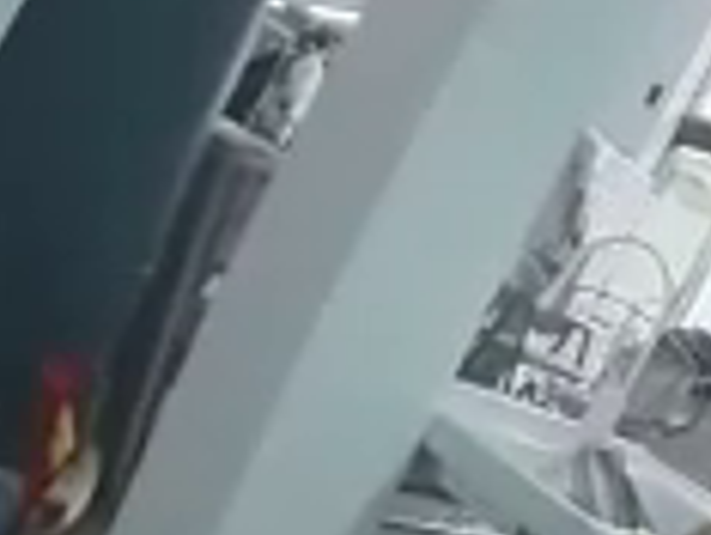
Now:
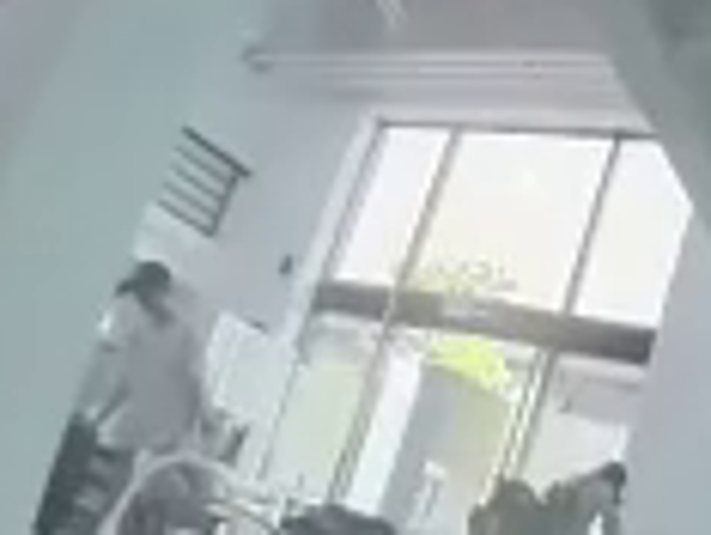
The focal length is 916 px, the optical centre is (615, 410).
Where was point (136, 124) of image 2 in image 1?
out of view
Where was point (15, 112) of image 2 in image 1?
out of view
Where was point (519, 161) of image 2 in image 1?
out of view
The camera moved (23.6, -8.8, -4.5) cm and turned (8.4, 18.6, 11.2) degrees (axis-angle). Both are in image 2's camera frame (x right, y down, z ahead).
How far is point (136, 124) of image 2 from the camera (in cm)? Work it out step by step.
Same point in image 1: out of view, so can't triangulate
Estimated depth ≈ 103.0 cm
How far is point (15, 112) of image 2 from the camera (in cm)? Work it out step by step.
Same point in image 1: out of view, so can't triangulate
Estimated depth ≈ 91.8 cm
